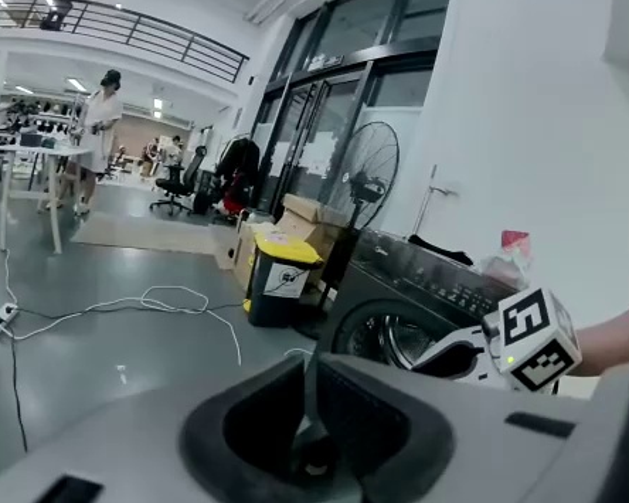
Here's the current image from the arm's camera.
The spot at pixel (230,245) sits 2.49 m from the camera.
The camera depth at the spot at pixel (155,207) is 2.90 m.
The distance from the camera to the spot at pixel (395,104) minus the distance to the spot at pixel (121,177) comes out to -1.88 m.
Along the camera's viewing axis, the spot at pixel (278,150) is 3.16 m out.
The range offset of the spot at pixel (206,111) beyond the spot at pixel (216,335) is 3.47 m.
